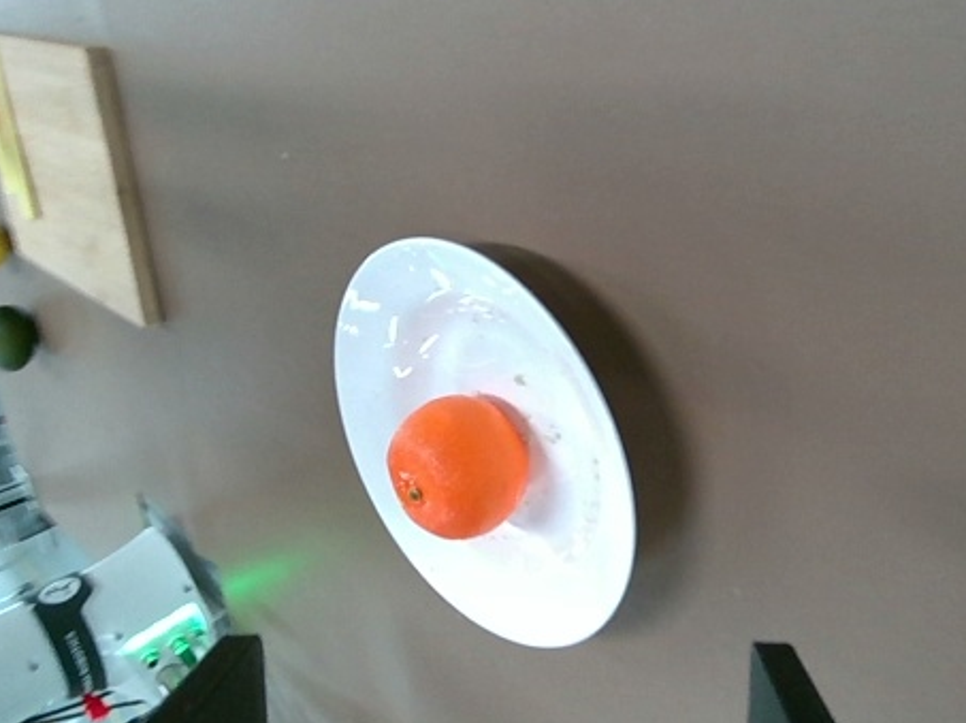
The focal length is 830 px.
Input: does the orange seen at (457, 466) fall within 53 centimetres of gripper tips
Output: yes
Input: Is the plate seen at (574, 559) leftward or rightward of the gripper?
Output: right
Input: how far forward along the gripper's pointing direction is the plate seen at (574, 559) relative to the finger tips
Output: 0.247 metres
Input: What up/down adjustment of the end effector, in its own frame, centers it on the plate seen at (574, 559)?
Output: down 0.070 metres
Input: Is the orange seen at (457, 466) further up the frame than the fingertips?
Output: yes
